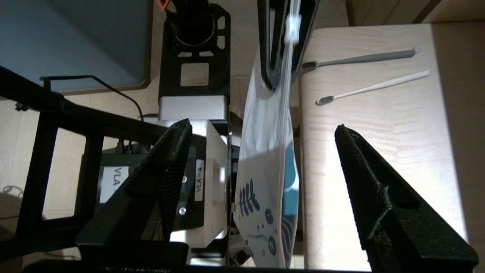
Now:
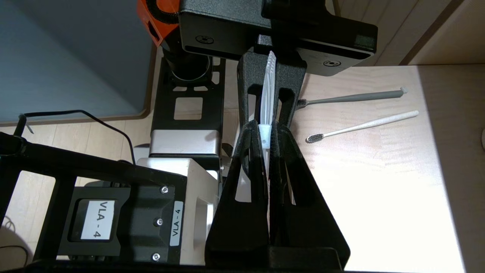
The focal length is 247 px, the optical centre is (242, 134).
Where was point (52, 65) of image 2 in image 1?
[47, 33]
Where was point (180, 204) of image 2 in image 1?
[202, 163]
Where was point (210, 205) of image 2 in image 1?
[222, 168]
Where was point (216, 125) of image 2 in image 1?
[223, 90]
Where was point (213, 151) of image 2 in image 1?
[222, 117]
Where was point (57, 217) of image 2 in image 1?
[90, 174]
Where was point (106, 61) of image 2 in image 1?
[103, 29]
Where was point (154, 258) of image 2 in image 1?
[181, 211]
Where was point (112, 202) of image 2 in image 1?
[126, 168]
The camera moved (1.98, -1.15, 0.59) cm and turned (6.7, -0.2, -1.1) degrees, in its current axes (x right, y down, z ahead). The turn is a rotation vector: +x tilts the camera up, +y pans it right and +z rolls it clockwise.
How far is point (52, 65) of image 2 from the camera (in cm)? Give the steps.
In image 1: (47, 33)
Lens distortion: small
Without the rotation = (47, 33) rotated by (-6.7, 0.2, 1.1) degrees = (58, 62)
Shift in x = 58 - 52 = 6 px, too small to triangulate
Depth ≈ 91.7 cm
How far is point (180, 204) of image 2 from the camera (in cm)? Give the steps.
In image 1: (202, 163)
Lens distortion: small
Without the rotation = (202, 163) rotated by (-6.7, 0.2, 1.1) degrees = (201, 192)
Shift in x = 201 - 180 = 21 px
Pixels from centre = 201 - 242 = -41 px
Depth = (focal length * move right - pixels from centre * move ahead) / shift = (247 * 1.98 - (-41) * 0.59) / 21 = (489.06 - (-24.19)) / 21 = 513.25 / 21 = 24.4 cm
